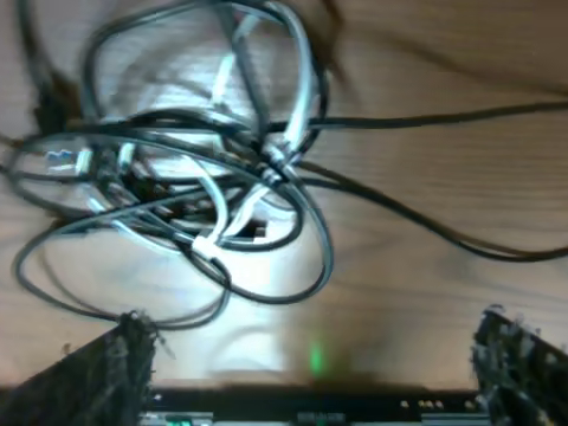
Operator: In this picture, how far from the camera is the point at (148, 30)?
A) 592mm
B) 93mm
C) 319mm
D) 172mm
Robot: D)
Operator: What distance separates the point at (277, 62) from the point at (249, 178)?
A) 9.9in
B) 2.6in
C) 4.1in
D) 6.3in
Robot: B)
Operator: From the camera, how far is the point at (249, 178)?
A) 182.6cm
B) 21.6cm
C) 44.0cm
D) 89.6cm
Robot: B)
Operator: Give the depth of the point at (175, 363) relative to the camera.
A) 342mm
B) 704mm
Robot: A)
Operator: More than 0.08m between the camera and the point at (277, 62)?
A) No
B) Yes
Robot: B)
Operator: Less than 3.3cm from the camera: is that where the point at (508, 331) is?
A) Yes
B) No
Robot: B)
